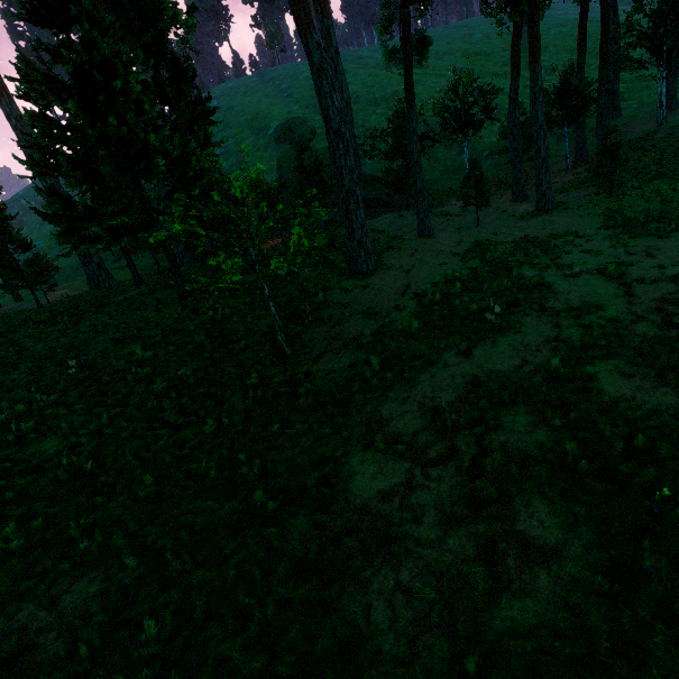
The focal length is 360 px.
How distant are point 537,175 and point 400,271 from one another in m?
12.3

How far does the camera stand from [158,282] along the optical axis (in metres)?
19.9

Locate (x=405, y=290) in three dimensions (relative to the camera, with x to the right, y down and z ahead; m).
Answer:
(2.54, -1.89, 13.72)

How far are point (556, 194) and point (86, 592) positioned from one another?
95.6 feet

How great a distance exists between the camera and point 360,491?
6.04 m

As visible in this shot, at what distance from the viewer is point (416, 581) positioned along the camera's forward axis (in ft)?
14.5

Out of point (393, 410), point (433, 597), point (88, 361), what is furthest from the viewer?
point (88, 361)

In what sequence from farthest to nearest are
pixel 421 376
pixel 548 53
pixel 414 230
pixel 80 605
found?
pixel 548 53, pixel 414 230, pixel 421 376, pixel 80 605

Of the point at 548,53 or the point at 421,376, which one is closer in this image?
the point at 421,376

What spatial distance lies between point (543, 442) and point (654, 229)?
15.7 metres

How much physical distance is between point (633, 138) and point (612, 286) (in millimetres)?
28096

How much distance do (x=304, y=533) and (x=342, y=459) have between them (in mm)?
1551

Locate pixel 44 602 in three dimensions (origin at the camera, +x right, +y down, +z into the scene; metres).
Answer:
(-4.69, 4.18, 5.79)

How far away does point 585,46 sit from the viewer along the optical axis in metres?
26.4

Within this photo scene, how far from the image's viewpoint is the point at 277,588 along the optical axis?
189 inches

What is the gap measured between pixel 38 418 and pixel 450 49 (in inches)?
3248

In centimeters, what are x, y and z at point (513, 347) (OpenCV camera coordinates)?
(431, 20, 883)

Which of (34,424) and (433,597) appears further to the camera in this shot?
(34,424)

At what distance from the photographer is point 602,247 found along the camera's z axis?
579 inches

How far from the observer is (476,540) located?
4635 mm

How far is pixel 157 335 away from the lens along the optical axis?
13.3 meters

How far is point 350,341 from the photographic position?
11.3m

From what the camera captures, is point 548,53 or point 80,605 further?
point 548,53
